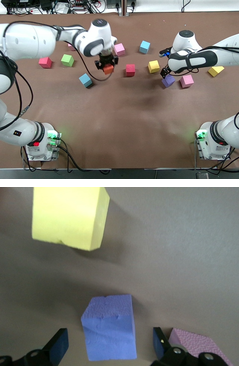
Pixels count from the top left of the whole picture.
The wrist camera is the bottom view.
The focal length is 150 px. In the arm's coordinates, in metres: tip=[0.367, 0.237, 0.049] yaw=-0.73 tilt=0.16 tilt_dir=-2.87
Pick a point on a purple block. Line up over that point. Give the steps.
Purple block: at (109, 330)
Spot straight below the gripper: (110, 329)
Gap right in the picture ~ 0.000 m
Gap up in the picture ~ 0.006 m
Picture right, in the arm's axes = (cos(yaw), sin(yaw)) = (cos(-0.73), sin(-0.73)) = (0.745, -0.667)
Picture up, in the arm's axes = (-sin(yaw), cos(yaw)) = (0.667, 0.745)
Move = gap right * picture right + gap up * picture up = 0.000 * (0.745, -0.667) + 0.006 * (0.667, 0.745) = (0.004, 0.004) m
Target = tip + move = (0.367, 0.237) + (0.004, 0.004) = (0.371, 0.241) m
Length of the move = sqrt(0.004**2 + 0.004**2) = 0.006 m
Lined up before moving (within 0.02 m)? 0.006 < 0.02, so yes
